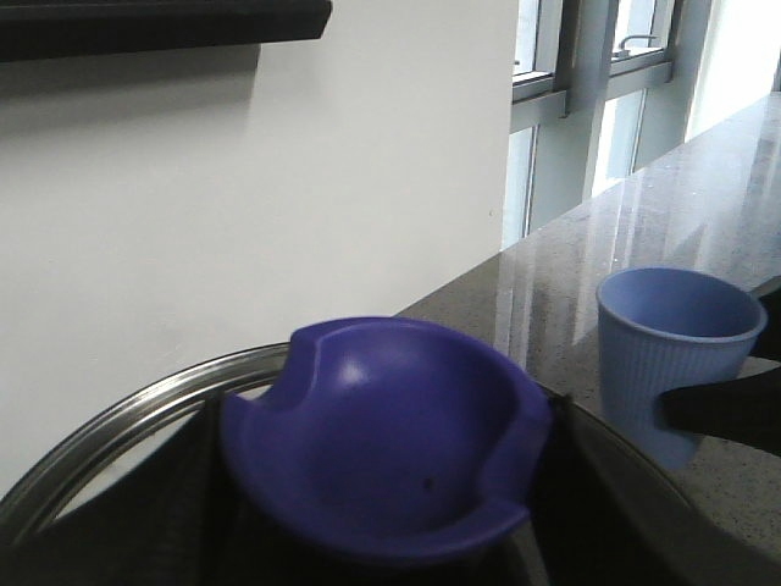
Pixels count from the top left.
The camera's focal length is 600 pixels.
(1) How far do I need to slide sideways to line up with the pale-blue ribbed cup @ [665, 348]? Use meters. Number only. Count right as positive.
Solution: 0.148
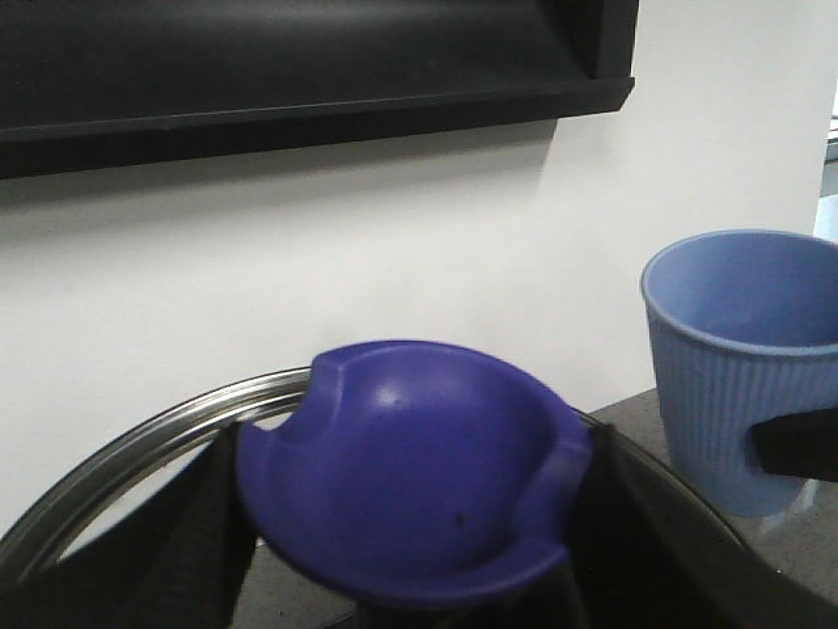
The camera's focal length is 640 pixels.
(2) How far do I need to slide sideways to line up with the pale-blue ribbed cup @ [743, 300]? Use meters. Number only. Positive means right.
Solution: 0.145
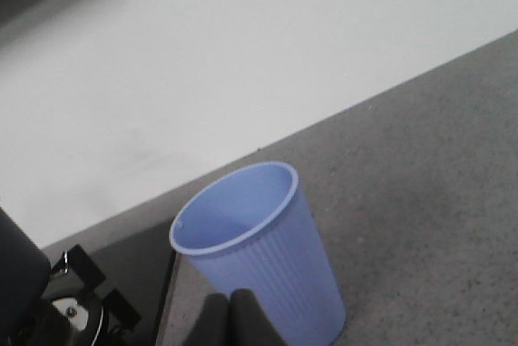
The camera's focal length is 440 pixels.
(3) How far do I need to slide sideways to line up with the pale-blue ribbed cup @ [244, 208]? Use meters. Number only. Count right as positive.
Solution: 0.010
